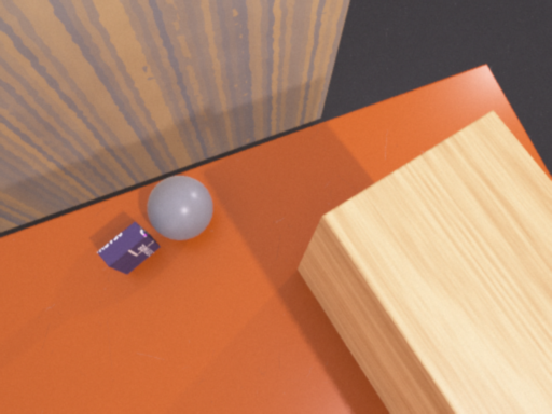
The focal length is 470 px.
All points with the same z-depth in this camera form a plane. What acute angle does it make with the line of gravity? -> 75°
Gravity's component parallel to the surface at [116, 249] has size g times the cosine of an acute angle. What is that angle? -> 89°
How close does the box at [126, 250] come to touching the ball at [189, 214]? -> 0.3in
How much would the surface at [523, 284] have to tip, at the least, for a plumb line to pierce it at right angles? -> 0°
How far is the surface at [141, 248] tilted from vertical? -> 0°
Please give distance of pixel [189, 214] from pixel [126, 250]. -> 2.2in
